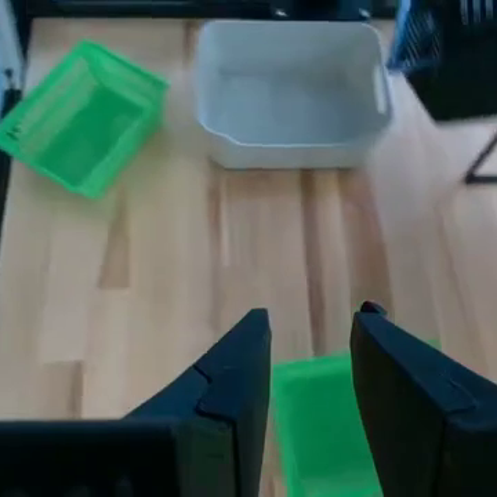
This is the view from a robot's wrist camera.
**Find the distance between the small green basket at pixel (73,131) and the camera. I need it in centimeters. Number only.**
50.8

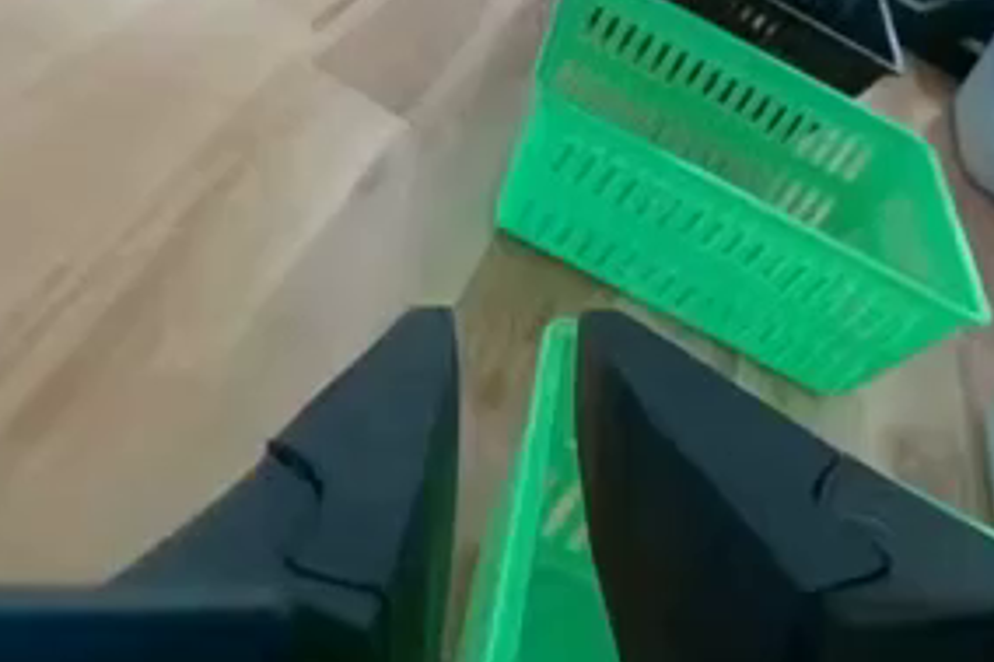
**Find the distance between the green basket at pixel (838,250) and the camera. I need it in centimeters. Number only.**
32.7

